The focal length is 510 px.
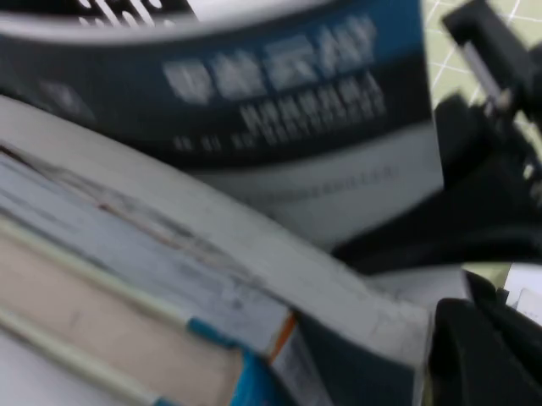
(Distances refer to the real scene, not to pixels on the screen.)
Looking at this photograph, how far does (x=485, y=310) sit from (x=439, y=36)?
0.558 m

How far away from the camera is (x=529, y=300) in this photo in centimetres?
38.5

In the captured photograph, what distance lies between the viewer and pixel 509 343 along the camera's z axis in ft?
0.310

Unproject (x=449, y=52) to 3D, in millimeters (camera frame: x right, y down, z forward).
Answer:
(197, -173, 580)

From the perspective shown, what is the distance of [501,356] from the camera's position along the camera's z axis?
0.289 ft

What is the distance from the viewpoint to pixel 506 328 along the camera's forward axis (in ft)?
0.324

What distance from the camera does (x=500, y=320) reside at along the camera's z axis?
102mm

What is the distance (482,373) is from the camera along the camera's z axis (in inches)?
3.27

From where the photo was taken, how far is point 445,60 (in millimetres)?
572

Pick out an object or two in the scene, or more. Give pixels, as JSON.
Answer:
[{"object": "blue-and-black cover", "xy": [279, 94]}]

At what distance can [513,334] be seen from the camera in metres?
0.097

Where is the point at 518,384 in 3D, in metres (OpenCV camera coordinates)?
(0.038, 0.027, 0.080)
